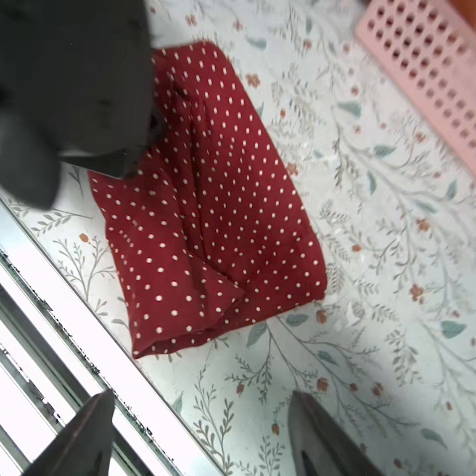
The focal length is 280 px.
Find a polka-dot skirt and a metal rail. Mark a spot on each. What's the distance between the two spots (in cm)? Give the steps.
Polka-dot skirt: at (207, 209), depth ≈ 27.7 cm
Metal rail: at (13, 271), depth ≈ 23.7 cm
Gap across the image ≈ 17.1 cm
Depth gap = 27.7 − 23.7 = 4.0 cm
Total distance = √(gap across the image² + depth gap²) = √(17.1² + 4.0²) = 17.6 cm
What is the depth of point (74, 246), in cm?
24.5
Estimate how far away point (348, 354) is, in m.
0.28
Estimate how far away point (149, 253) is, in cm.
21.6
